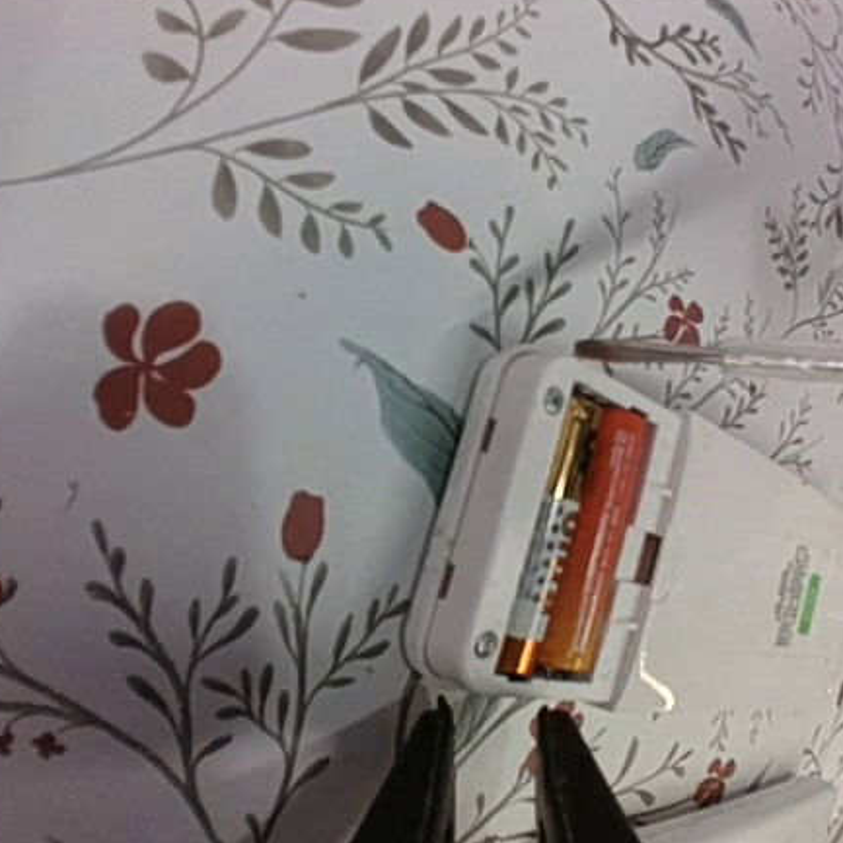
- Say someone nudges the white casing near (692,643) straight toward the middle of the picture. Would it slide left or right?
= left
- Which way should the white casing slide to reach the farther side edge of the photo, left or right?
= left
